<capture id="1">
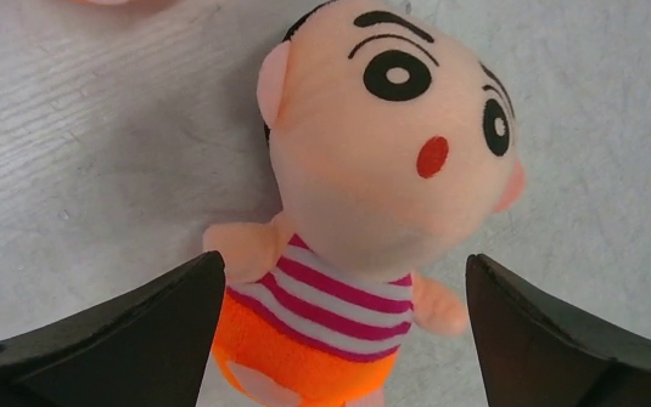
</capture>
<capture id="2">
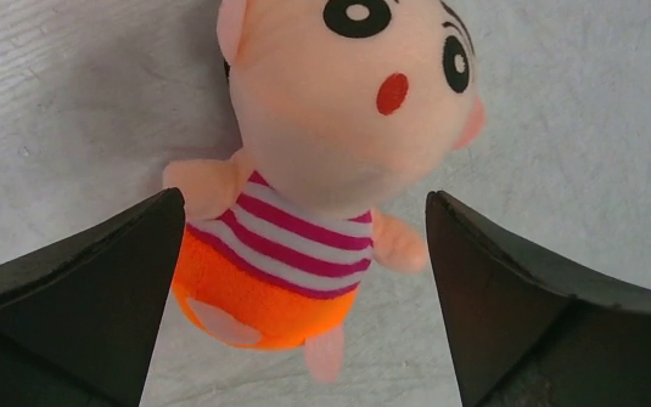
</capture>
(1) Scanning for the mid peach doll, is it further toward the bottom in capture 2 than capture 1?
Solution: no
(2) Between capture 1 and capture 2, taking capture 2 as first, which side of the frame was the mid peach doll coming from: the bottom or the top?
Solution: the top
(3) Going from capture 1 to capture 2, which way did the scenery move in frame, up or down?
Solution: up
